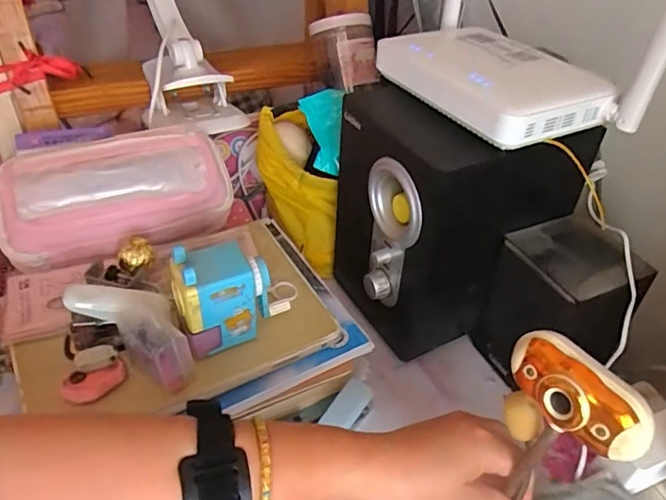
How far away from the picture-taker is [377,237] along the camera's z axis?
0.49 metres

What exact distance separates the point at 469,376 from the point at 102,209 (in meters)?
0.39

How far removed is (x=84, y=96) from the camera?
63.6cm

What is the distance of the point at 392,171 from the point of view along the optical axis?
44.4 cm

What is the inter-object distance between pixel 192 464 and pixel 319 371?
6.99 inches

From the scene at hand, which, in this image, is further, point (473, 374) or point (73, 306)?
point (473, 374)

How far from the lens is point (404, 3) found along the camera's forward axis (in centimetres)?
72.9

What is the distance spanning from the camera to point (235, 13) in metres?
1.01

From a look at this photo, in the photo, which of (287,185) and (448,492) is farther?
(287,185)

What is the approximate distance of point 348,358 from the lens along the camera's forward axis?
464 millimetres

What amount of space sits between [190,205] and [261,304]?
0.14 m

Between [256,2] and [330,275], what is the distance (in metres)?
0.67

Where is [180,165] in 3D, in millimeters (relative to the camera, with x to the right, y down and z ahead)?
(-148, -83, 530)

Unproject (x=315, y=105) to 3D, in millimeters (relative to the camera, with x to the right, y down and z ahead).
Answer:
(-18, -151, 558)

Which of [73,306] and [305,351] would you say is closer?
[73,306]

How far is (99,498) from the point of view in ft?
0.87

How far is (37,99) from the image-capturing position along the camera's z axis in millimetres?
608

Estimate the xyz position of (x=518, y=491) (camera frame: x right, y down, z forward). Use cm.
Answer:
(11.8, 15.4, 33.2)

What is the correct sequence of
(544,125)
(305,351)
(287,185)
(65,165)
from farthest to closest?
(287,185), (65,165), (305,351), (544,125)

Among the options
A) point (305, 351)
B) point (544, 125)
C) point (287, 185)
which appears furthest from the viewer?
point (287, 185)

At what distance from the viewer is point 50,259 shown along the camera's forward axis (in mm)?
495

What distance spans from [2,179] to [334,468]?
1.339 feet

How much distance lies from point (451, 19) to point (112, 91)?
402mm
